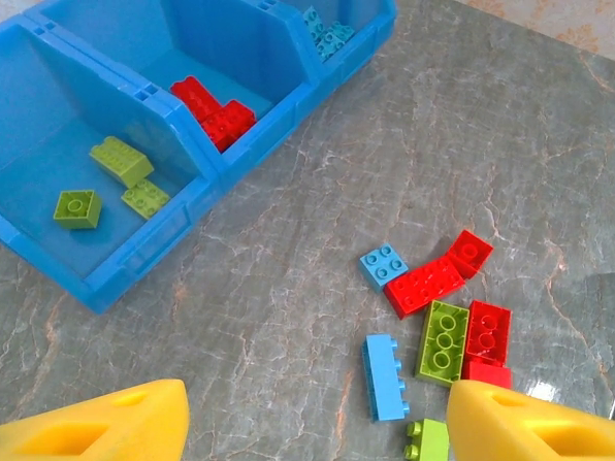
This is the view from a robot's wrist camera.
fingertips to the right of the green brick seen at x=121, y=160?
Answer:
yes
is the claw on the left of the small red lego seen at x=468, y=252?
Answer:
yes
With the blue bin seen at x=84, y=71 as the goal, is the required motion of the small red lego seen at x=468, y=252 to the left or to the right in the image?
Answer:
left
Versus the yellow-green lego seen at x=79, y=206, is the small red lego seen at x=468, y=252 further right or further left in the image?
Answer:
right
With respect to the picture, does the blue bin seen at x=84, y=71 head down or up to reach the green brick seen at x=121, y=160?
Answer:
down
